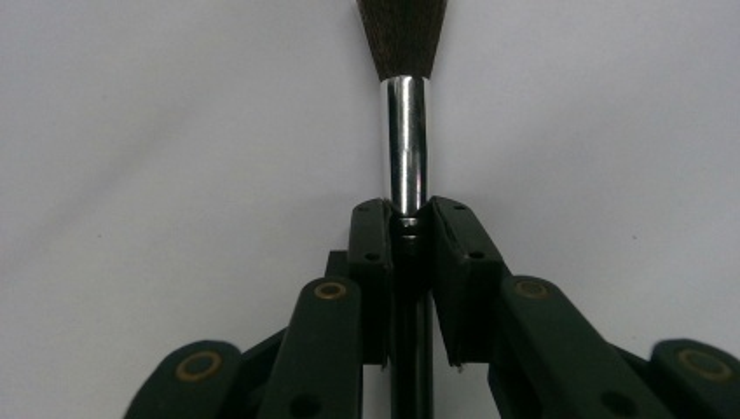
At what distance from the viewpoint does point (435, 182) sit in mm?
108

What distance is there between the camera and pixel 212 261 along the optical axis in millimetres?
110

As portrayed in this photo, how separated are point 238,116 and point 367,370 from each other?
0.258ft

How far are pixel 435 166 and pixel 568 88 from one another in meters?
0.044

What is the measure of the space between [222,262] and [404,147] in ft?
0.208

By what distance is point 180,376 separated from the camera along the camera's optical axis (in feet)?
0.178

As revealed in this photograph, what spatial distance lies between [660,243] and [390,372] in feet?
0.277

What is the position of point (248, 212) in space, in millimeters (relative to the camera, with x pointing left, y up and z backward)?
(35, -1, -109)

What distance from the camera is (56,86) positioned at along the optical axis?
11.1 centimetres

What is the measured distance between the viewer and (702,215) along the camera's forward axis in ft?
0.349

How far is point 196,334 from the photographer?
11.0 centimetres

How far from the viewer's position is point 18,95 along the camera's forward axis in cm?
11.1

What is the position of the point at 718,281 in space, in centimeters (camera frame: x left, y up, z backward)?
(-9.8, -2.1, -10.6)

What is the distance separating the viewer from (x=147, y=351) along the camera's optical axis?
11.0cm

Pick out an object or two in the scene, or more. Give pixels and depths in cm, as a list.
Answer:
- brush [407,138]: 8.5 cm
